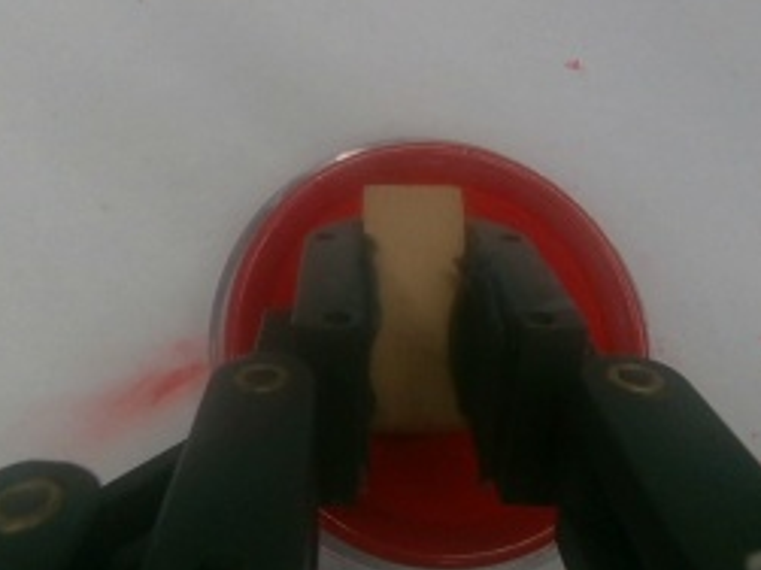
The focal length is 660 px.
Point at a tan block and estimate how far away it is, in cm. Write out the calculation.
Location: (413, 292)
Edge pixels: (413, 186), (413, 432)
Apparent span = 432 - 186 = 246 px
Real span ≈ 3.7 cm
Depth = focal length · real span / apparent span = 660 · 3.7 / 246 = 9.9 cm
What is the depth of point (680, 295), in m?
0.141
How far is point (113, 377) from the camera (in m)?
0.121
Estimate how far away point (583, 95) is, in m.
0.154
